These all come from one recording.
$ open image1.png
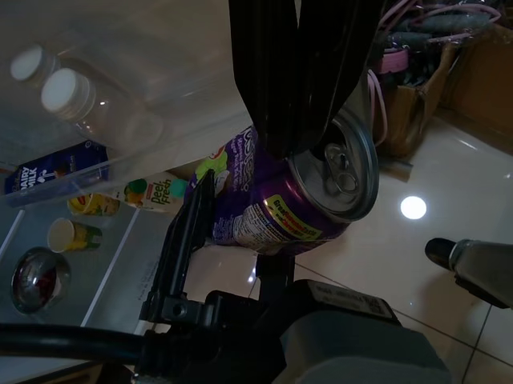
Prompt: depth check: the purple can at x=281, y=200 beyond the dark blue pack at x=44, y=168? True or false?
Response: false

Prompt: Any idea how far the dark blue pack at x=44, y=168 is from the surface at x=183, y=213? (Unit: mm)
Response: 294 millimetres

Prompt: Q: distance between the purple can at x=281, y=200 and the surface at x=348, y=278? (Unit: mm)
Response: 723 millimetres

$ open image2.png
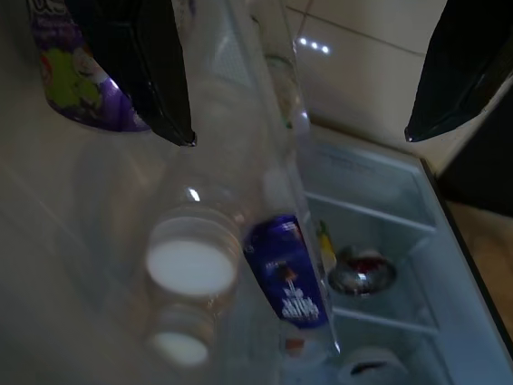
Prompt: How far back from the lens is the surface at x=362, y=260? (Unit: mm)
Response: 706 millimetres

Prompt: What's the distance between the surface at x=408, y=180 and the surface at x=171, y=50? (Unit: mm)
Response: 814 millimetres

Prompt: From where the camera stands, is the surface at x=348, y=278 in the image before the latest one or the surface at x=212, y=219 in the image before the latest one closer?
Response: the surface at x=212, y=219 in the image before the latest one

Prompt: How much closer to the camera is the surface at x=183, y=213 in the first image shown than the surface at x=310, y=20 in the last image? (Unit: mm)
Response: 550 millimetres

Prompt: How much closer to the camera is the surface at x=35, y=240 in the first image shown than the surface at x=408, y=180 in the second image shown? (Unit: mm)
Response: 142 millimetres

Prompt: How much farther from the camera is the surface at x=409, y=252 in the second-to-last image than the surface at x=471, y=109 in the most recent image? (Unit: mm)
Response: 662 millimetres

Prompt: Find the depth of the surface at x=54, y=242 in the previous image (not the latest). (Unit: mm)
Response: 647 millimetres

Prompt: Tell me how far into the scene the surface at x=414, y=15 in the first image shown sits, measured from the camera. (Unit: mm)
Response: 543 millimetres

